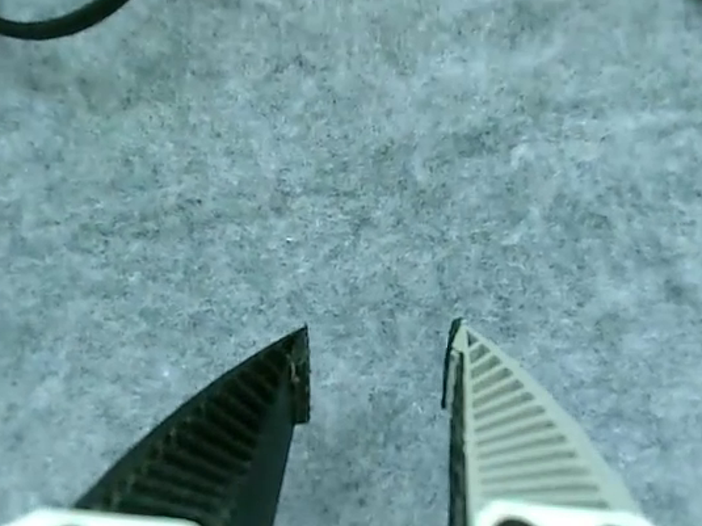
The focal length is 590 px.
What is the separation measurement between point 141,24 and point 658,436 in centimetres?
15.5

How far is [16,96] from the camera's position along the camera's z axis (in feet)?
0.43

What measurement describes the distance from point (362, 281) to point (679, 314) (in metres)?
0.08

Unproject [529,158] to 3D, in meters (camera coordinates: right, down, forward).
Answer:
(0.041, -0.024, 0.138)

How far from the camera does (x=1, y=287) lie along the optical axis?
13.5 centimetres

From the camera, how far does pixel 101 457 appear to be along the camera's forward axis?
5.50 inches

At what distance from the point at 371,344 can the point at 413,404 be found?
0.059 feet

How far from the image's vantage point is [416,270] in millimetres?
139

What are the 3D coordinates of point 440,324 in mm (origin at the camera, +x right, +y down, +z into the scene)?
(21, 15, 141)

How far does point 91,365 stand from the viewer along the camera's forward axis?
13.7 centimetres

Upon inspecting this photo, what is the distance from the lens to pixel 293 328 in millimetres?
139

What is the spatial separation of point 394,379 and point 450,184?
0.158 ft

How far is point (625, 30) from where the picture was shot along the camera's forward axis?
0.447 ft

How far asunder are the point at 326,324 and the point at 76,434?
64mm

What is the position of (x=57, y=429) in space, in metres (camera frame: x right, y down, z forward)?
(-0.069, 0.039, 0.138)

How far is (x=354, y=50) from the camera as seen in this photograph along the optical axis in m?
0.13

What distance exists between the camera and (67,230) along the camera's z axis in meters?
0.13

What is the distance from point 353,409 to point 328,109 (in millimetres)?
71
